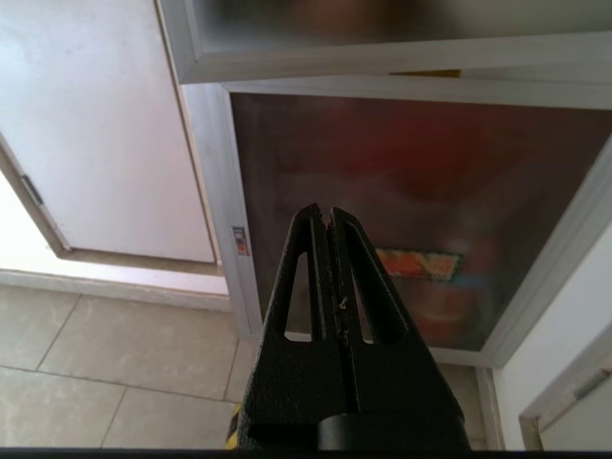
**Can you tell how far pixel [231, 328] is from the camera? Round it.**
133 centimeters

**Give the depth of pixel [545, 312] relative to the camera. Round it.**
87 centimeters

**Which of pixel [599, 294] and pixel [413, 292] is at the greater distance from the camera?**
pixel [413, 292]

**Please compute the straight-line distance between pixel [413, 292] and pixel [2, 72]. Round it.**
102 centimeters

